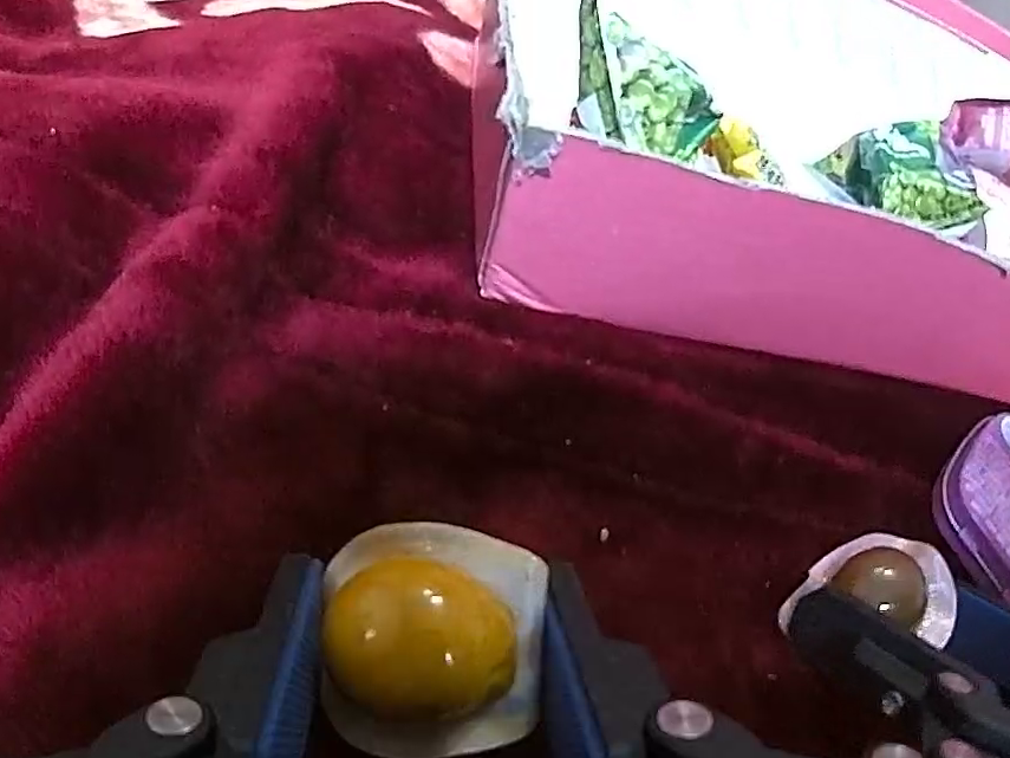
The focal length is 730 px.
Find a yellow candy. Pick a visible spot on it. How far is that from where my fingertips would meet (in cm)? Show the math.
Where the fingertips would meet: pixel (417, 583), depth ≈ 13.1 cm
Yellow candy: pixel (421, 640), depth ≈ 9.7 cm
Ahead = object depth - fingertip depth = 9.7 - 13.1 = -3.4 cm
Right of the fingertips ≈ 0.1 cm
Down from the fingertips ≈ -0.1 cm
Total distance = √(ahead² + right² + down²) = √((-3.4)² + 0.1² + (-0.1)²) = 3.4 cm
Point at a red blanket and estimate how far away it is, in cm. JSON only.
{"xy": [7, 272], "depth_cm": 13.4}
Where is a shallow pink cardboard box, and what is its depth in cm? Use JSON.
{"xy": [591, 228], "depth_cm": 14.8}
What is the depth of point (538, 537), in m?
0.141
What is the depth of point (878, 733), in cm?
11.5
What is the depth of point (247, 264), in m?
0.152
